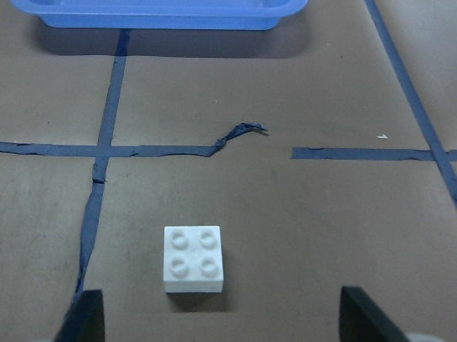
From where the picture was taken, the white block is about 21.4 centimeters away.
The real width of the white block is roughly 3.1 centimeters.
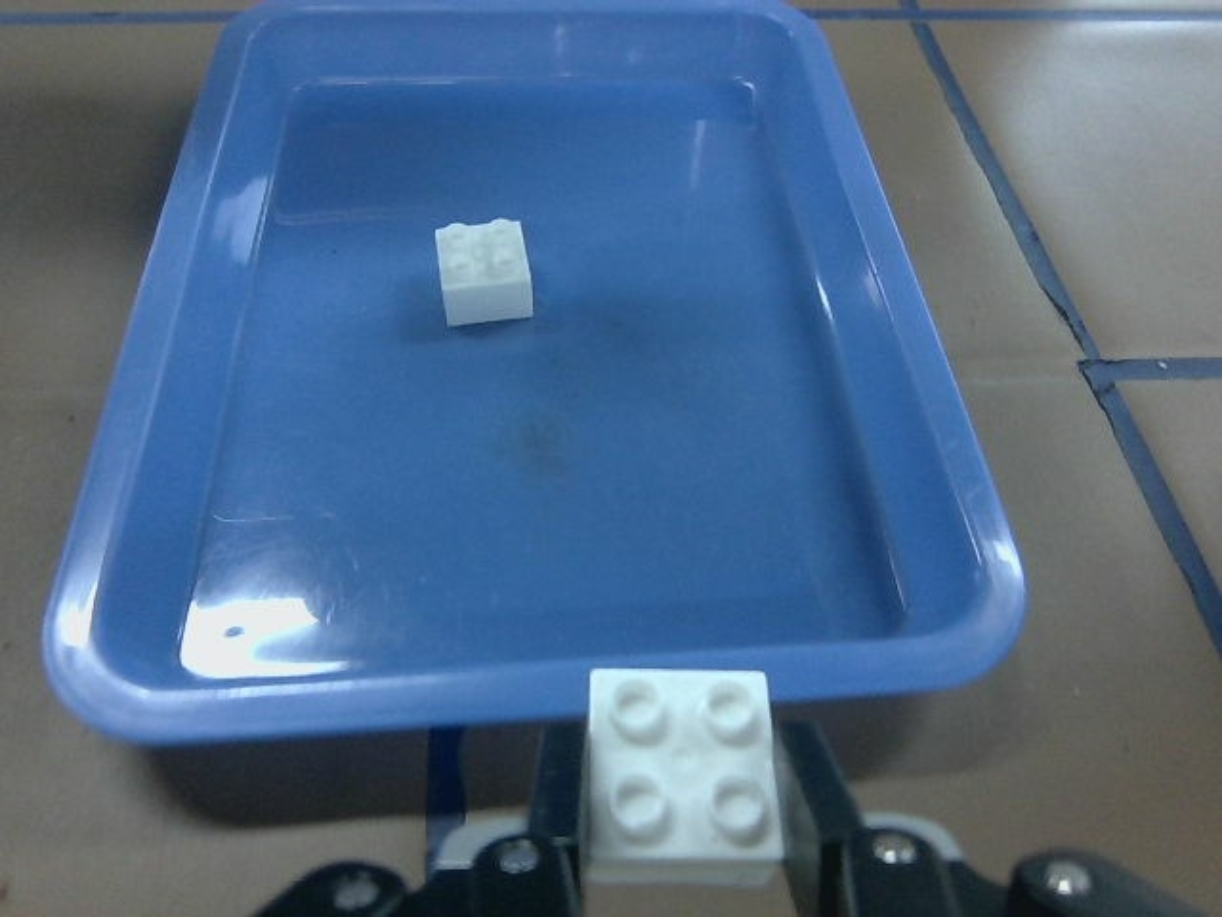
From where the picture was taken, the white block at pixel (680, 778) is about 14.2 centimeters away.
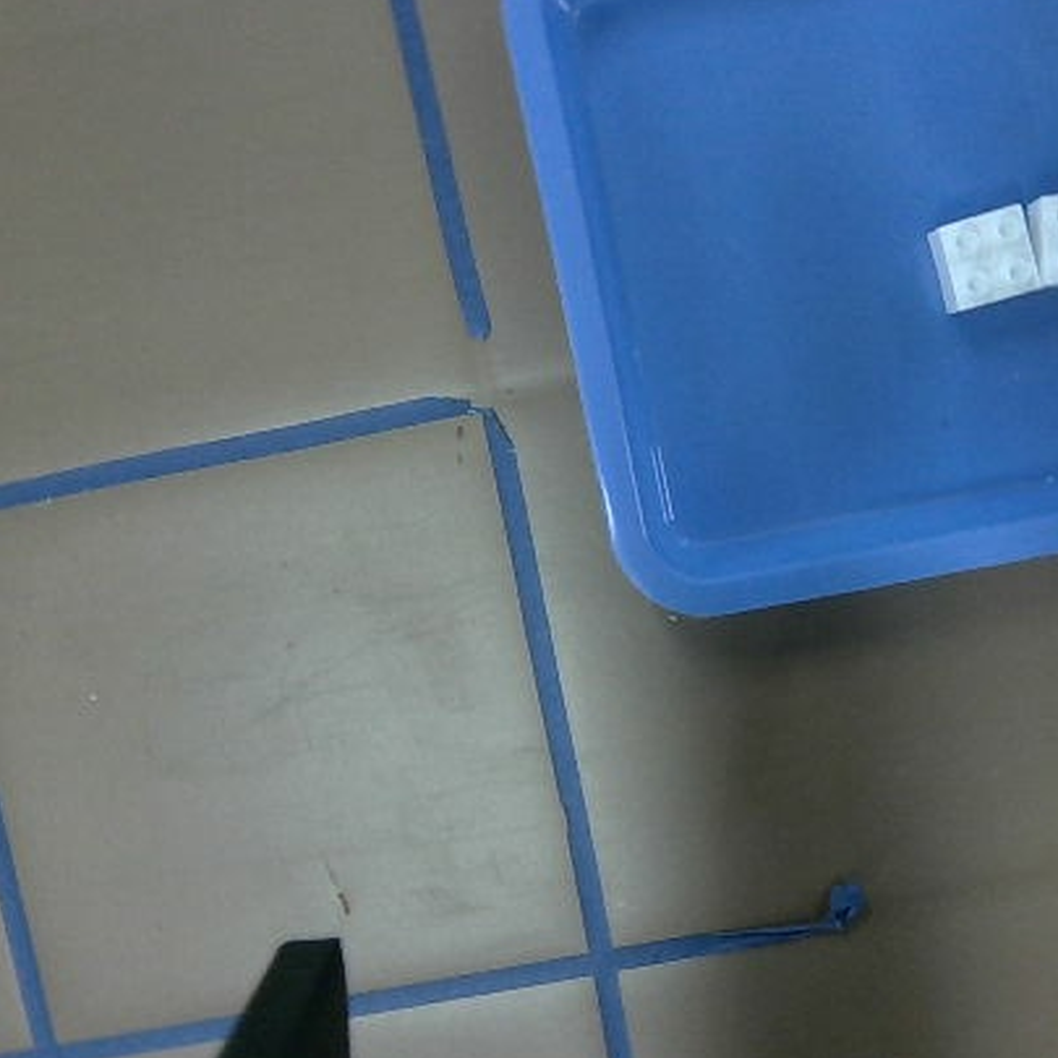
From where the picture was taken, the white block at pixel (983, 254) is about 45.2 centimeters away.
